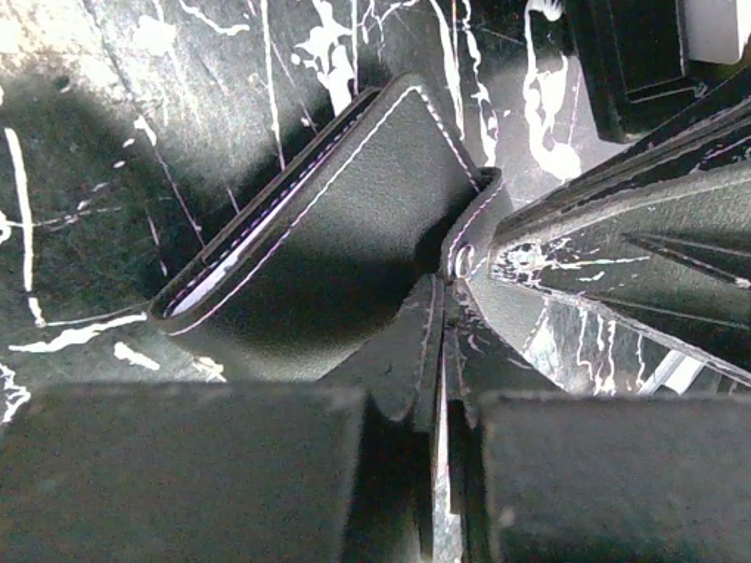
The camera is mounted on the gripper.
lateral correction for the black open-topped tray near [610, 3]:
right
the card holder near [323, 224] separation from fingertips (cm):
3.9
end effector to the black open-topped tray near [610, 3] axial (cm):
4.9
